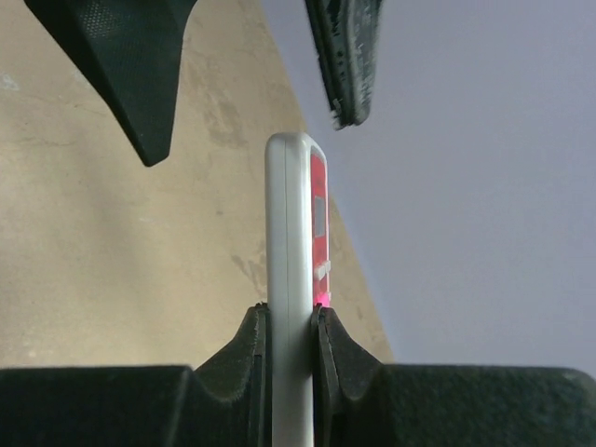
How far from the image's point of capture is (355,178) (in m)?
0.782

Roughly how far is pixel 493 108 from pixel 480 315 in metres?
0.355

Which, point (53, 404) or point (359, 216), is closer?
point (53, 404)

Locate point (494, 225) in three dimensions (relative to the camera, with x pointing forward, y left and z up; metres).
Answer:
(0.682, -0.334, -0.004)

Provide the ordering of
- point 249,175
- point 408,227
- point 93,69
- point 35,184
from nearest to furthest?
1. point 93,69
2. point 35,184
3. point 249,175
4. point 408,227

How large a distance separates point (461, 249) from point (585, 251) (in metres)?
0.184

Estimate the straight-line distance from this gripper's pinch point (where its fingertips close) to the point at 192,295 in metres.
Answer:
0.278

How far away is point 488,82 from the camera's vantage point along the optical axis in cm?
65.6

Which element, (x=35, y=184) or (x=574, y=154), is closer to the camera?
(x=35, y=184)

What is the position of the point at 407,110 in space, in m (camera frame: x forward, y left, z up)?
(0.719, -0.194, 0.201)

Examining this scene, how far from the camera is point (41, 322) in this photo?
28.1cm

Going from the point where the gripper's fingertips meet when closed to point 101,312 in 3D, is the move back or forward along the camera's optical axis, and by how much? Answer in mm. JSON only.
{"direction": "forward", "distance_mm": 171}

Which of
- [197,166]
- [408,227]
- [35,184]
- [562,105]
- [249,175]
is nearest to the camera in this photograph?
[35,184]

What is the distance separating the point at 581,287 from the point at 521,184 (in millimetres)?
188

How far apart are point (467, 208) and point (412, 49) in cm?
29.1

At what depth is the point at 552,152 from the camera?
629 mm

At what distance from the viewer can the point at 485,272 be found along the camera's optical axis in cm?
69.8

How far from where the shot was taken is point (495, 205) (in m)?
0.676

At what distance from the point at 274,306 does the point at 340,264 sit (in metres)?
0.574

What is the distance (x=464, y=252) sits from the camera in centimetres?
71.0

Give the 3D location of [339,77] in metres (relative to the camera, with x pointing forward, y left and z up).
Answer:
(0.115, -0.012, 0.041)

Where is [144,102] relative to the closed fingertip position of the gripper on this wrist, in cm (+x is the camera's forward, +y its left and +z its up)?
(1.9, 6.2, 7.8)

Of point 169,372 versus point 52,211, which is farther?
point 52,211

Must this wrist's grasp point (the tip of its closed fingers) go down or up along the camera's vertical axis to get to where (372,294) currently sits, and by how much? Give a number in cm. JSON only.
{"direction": "down", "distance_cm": 10.9}

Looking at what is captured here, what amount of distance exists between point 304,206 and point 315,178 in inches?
0.64

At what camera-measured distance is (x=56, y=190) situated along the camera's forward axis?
12.61 inches

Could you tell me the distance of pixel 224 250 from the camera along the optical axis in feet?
1.526
